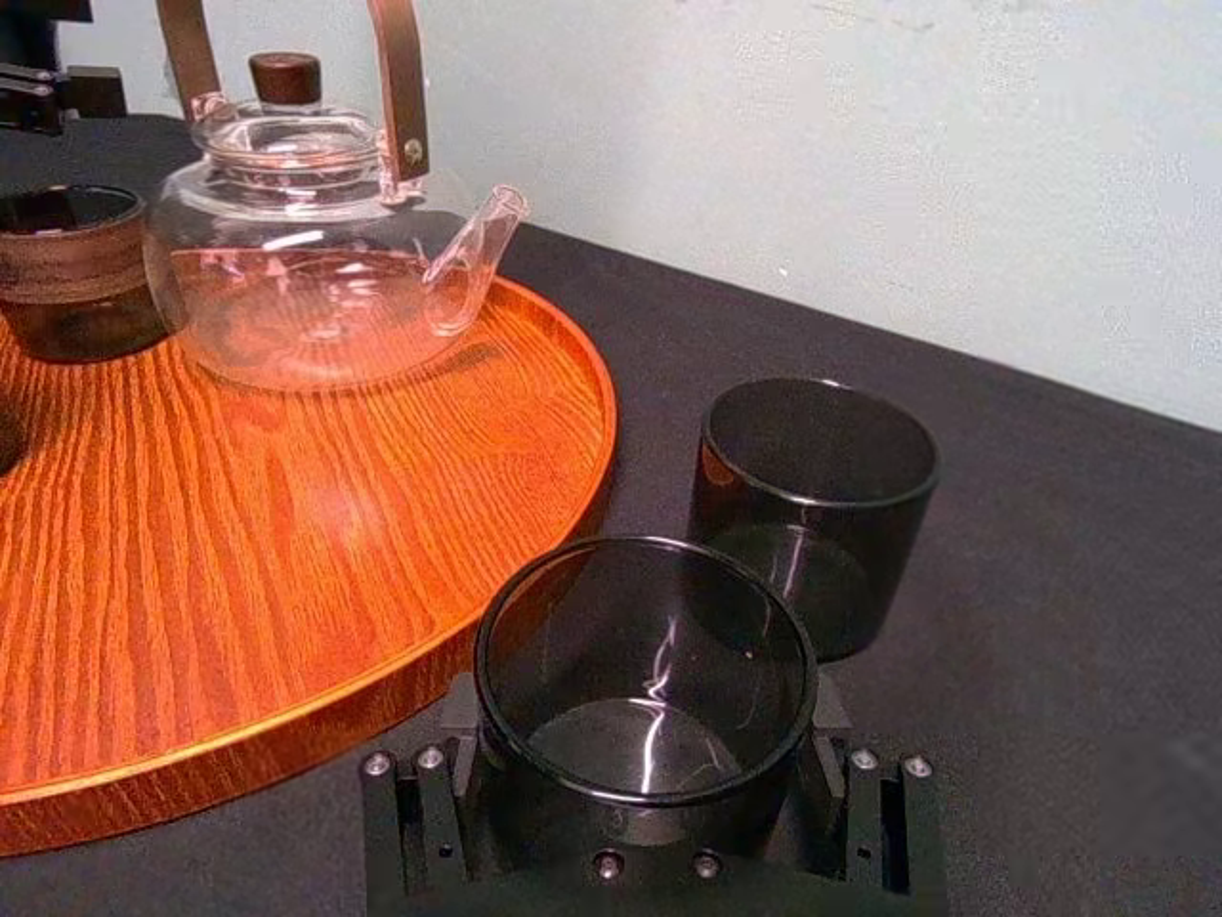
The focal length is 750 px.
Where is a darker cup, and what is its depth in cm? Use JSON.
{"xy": [816, 476], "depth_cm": 24.7}
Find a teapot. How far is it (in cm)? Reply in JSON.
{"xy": [316, 258], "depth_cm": 28.5}
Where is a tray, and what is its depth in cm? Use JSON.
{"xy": [249, 574], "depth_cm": 23.0}
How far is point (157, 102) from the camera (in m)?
0.760
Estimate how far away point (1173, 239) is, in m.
0.320
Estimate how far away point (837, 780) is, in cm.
15.1
